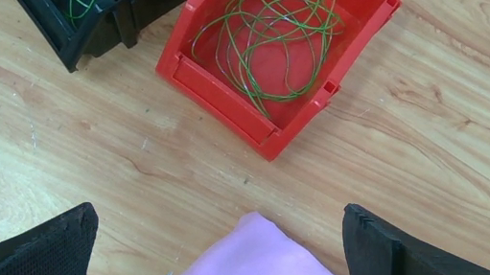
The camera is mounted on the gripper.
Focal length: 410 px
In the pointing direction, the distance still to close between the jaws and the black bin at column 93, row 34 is 18.0 cm.
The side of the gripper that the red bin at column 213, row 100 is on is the left.
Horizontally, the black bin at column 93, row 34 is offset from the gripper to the left.
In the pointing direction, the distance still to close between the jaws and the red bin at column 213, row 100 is 16.6 cm.
